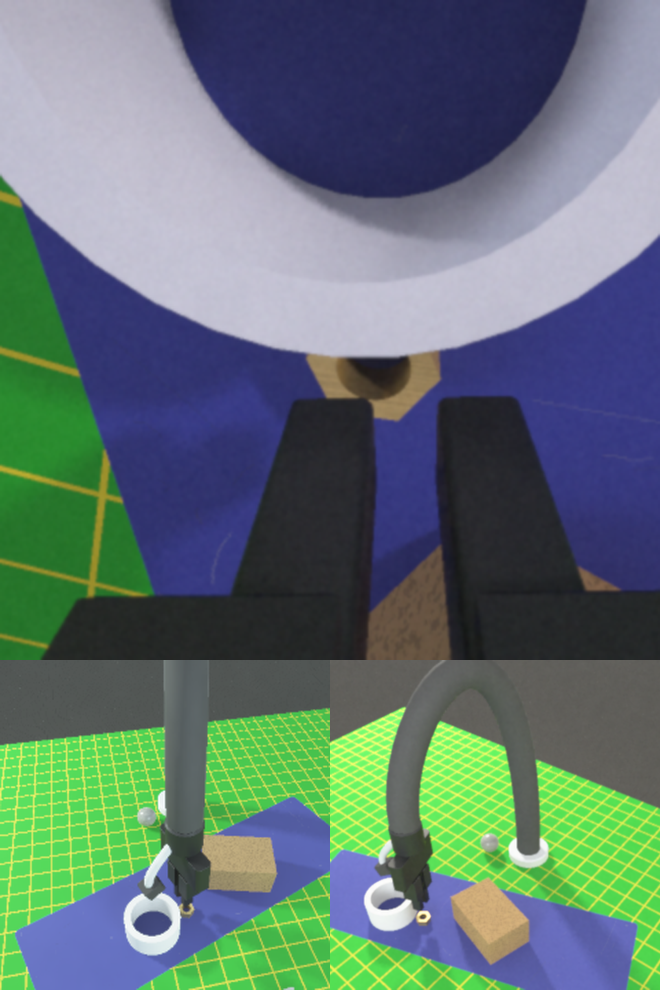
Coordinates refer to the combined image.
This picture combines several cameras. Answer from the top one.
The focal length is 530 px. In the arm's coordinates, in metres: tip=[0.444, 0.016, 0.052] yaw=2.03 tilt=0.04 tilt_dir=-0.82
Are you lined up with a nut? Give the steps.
Nut: at (378, 382)
Spot straight below the gripper: (410, 328)
Error right in the picture ≈ -0.007 m
Error up in the picture ≈ -0.011 m
Picture right, in the arm's axes = (cos(yaw), sin(yaw)) = (cos(2.03), sin(2.03)) = (-0.443, 0.896)
Picture up, in the arm's axes = (-sin(yaw), cos(yaw)) = (-0.896, -0.443)
Move = error right × picture right + error up × picture up = -0.007 × (-0.443, 0.896) + (-0.011) × (-0.896, -0.443) = (0.013, -0.001) m
New position = tip + move = (0.444, 0.016) + (0.013, -0.001) = (0.457, 0.015) m
Length of the move = √(0.013² + (-0.001)²) = 0.013 m
Lined up (within 0.02 m)? 0.013 < 0.02, so yes
